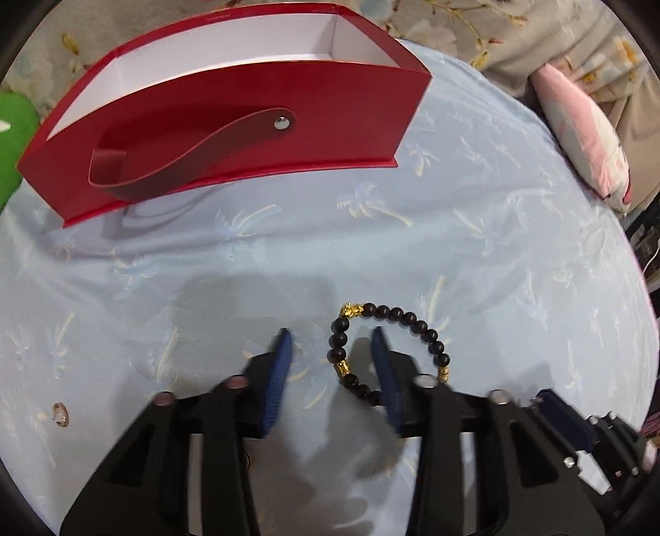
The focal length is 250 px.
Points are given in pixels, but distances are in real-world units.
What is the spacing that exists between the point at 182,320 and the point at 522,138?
1.758ft

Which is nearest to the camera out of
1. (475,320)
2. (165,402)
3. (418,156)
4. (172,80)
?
(165,402)

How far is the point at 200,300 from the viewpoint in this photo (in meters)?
0.130

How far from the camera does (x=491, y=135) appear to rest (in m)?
0.282

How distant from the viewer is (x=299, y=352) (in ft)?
0.411

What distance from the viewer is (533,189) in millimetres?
237

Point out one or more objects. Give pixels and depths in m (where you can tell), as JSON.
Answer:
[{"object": "gold earring", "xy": [61, 413]}, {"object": "pale blue palm-print bedsheet", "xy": [495, 255], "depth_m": 0.172}, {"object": "black-and-gold bead bracelet", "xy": [417, 321]}, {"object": "red gift box", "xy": [231, 123], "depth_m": 0.121}]

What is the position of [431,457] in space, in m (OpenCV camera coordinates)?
(0.025, 0.046, 0.045)

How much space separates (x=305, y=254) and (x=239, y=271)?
0.041m

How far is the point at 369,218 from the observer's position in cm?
17.0

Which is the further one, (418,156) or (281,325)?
(418,156)

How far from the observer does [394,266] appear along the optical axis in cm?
15.5

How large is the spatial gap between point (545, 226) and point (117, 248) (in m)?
0.405

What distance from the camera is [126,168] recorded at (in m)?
0.121

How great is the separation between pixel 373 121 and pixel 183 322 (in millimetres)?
178

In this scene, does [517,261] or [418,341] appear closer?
[418,341]

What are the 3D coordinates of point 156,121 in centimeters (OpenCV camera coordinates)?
(-10.4, -8.8, 10.7)

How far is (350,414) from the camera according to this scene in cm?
11.3
